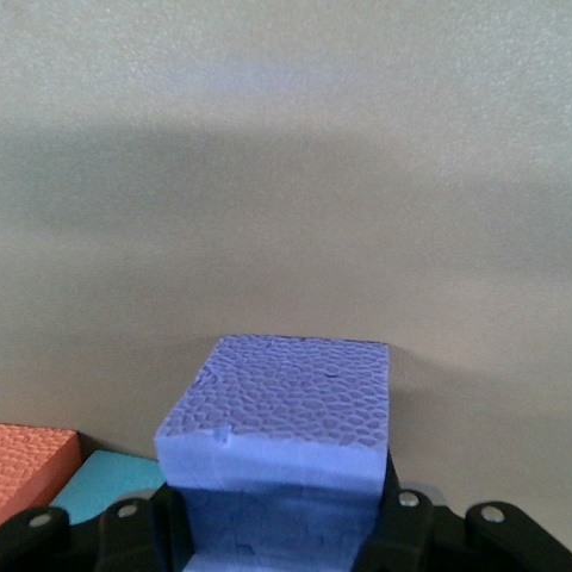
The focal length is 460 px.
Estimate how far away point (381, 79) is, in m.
0.13
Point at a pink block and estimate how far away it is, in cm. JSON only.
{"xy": [0, 470], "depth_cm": 16.9}
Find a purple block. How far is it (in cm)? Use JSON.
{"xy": [273, 446], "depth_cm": 10.5}
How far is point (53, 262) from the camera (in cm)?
16.6
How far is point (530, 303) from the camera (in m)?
0.15
